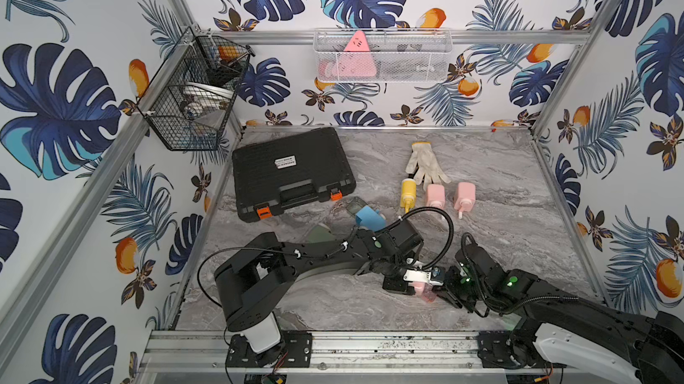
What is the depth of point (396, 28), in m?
0.953
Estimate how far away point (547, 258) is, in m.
0.909
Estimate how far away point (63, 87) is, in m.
0.553
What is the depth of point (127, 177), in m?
0.706
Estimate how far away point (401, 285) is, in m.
0.726
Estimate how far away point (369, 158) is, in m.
1.156
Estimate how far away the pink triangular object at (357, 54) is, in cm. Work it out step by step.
Real span ≈ 13.6 cm
Endpoints: (357, 30), (357, 78)
Apparent span = 78 − 30 = 48 px
Focal length ≈ 310 px
Depth = focal length × real span / apparent span = 310 × 13.6 / 48 = 87.8 cm
